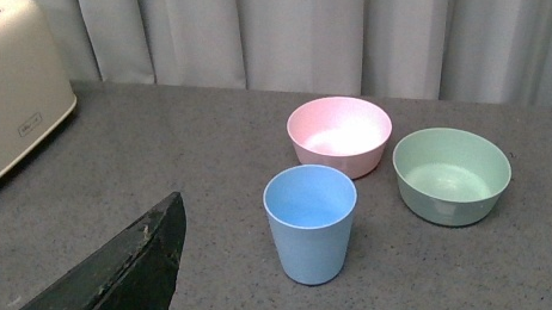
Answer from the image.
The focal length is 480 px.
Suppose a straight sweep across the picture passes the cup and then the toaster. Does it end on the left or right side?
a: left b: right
a
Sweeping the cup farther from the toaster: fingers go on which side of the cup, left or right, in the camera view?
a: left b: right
a
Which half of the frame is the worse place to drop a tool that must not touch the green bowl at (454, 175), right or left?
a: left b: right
b
